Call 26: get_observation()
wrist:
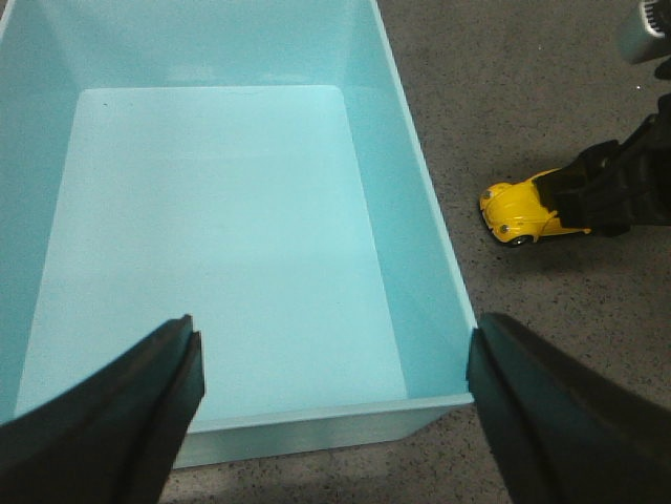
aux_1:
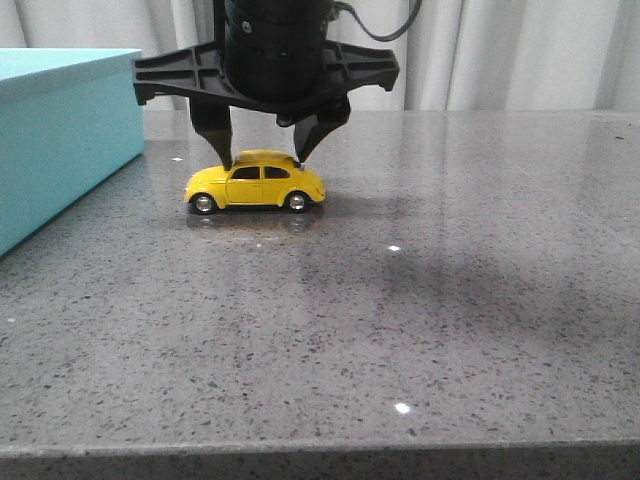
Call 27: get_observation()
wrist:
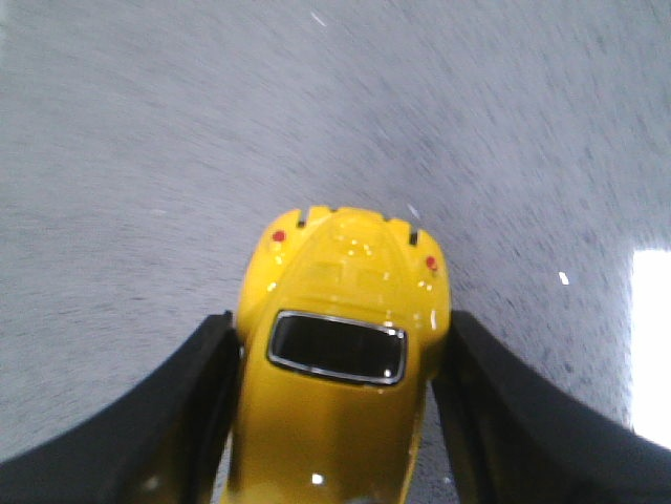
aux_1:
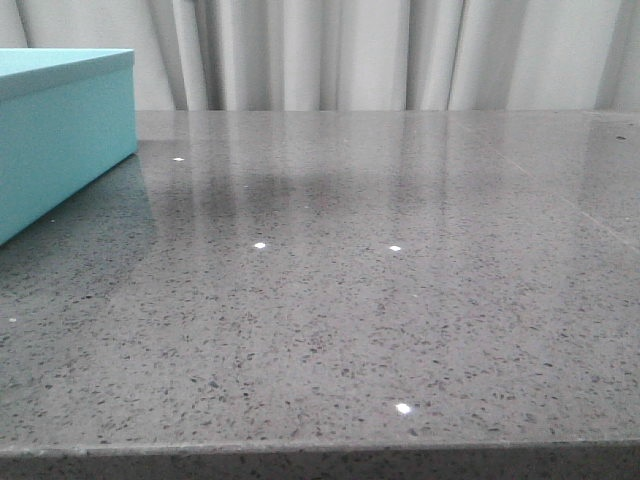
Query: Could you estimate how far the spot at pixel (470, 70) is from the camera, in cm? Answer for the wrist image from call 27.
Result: 31.9cm
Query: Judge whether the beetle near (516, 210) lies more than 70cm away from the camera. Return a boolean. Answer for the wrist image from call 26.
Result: false
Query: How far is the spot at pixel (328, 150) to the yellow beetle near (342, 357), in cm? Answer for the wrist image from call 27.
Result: 25.8cm
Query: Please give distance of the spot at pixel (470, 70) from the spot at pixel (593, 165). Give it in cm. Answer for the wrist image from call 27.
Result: 9.3cm
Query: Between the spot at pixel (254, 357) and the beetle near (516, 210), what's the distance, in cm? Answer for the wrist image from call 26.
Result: 20.0cm
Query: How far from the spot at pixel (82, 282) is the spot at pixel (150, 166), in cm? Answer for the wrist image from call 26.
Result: 10.0cm
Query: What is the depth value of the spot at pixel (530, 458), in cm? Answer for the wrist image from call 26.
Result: 8.6cm
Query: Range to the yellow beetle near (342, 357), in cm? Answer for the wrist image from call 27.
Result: 9.7cm
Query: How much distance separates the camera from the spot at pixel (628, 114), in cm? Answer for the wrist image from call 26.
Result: 47.0cm
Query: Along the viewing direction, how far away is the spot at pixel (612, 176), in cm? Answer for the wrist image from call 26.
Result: 27.2cm
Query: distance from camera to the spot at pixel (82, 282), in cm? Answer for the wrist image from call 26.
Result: 32.3cm
